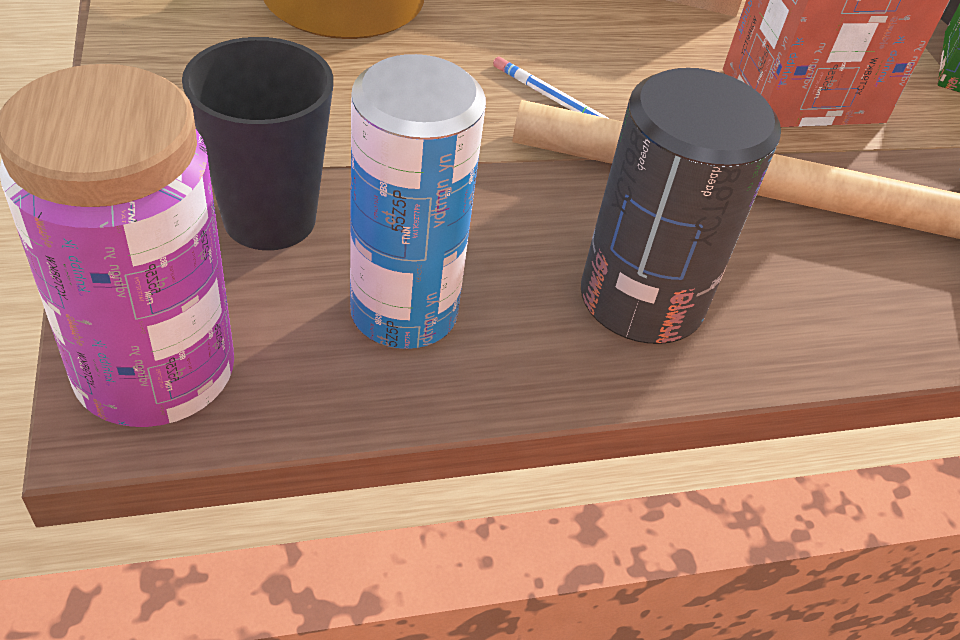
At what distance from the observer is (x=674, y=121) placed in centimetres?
40.1

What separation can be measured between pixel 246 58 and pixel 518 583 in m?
0.348

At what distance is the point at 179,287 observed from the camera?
0.363 metres

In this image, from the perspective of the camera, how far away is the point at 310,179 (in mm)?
471

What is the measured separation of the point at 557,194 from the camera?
1.804ft

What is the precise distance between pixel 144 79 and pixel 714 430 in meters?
0.297

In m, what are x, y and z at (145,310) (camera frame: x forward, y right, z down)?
(0.360, -0.125, -0.004)

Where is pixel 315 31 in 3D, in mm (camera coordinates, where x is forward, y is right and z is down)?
(621, -106, -186)

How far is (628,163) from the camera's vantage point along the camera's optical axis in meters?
0.417

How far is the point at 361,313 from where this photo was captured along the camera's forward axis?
45.1cm

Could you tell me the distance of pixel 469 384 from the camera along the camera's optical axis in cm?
45.2

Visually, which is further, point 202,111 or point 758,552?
point 202,111

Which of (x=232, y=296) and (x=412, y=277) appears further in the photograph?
(x=232, y=296)

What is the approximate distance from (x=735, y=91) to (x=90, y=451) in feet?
1.042

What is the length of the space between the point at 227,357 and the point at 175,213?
0.101 metres

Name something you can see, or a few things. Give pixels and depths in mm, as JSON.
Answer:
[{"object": "can", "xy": [411, 196], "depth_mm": 385}, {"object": "pen", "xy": [543, 87], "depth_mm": 605}]

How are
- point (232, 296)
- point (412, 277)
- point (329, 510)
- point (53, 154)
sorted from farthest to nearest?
point (329, 510)
point (232, 296)
point (412, 277)
point (53, 154)

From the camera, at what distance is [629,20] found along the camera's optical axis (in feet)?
2.234
